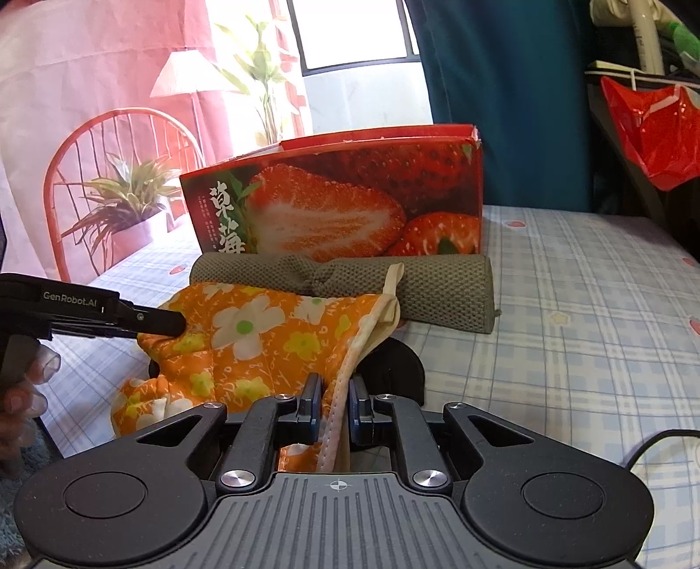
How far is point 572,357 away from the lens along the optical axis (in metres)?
0.176

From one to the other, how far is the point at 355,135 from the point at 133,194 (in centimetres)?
46.2

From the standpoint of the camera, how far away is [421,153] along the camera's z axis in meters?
0.213

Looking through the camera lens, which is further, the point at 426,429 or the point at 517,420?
the point at 517,420

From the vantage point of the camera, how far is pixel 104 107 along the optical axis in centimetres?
43.5

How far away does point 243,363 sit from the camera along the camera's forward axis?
0.630 ft

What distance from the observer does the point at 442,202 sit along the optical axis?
0.227m

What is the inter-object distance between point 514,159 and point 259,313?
48.1cm

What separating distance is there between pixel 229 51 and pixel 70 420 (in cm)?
91.5

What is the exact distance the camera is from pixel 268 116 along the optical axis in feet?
2.795

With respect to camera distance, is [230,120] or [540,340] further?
[230,120]

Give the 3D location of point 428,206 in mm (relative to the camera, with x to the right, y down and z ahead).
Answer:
(72, -76, 234)

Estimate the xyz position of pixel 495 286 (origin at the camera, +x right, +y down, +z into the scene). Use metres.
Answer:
(0.142, -0.018, 0.265)

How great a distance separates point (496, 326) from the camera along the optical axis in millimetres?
221

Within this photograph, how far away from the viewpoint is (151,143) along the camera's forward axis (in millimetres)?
560

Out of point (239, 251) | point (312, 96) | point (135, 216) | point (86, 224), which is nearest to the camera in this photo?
point (239, 251)

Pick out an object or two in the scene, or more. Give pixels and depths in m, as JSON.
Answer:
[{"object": "grey roll", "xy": [438, 285], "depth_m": 0.219}]

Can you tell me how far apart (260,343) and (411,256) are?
12.9 centimetres
